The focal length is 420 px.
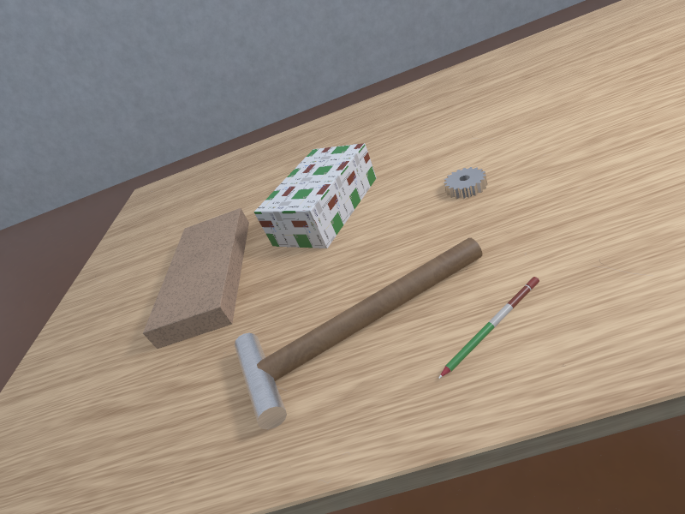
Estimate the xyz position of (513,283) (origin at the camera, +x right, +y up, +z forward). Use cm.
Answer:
(17.0, -2.6, 42.2)

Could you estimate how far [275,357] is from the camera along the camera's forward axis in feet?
1.369

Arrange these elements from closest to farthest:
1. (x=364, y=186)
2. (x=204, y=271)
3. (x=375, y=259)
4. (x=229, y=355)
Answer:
(x=229, y=355) < (x=375, y=259) < (x=204, y=271) < (x=364, y=186)

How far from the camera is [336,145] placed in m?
0.857

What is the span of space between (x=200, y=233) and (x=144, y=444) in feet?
1.115

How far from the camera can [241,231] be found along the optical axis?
2.192 feet

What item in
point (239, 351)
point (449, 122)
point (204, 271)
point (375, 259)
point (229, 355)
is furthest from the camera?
point (449, 122)

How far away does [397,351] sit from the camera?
40.5cm

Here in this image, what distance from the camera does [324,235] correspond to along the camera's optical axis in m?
0.571

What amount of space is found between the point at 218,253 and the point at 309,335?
246mm

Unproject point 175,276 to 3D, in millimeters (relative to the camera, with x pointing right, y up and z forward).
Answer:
(-234, -27, 597)

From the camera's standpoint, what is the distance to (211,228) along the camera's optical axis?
679 mm

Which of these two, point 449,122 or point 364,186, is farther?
point 449,122

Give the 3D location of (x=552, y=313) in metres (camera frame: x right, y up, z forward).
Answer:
(0.188, -0.051, 0.379)

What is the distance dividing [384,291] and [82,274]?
2.071ft

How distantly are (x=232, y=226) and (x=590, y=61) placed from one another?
69.0 centimetres

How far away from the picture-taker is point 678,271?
369 mm

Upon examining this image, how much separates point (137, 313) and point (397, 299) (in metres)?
0.400

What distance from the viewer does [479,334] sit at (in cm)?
38.0

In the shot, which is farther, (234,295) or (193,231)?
(193,231)

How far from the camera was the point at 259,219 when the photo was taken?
60.3 centimetres

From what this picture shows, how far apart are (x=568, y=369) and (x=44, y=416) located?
57.0cm
